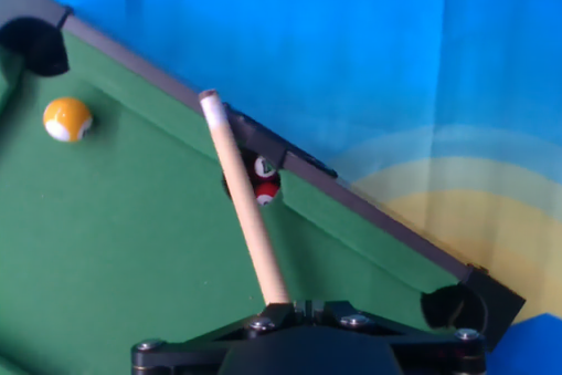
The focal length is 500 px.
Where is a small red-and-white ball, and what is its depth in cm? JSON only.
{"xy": [266, 191], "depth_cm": 32.9}
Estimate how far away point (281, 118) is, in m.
0.360
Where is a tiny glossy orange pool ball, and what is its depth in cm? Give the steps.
Position in the image: (69, 117)
Edges: (67, 97), (67, 142)
Size in the image = 142 - 97 = 45 px
Physical size ≈ 2.5 cm
Distance from the camera = focal length * physical size / size in the image = 500 * 2.5 / 45 = 27.8 cm
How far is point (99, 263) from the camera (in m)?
0.311
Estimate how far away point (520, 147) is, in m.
0.362
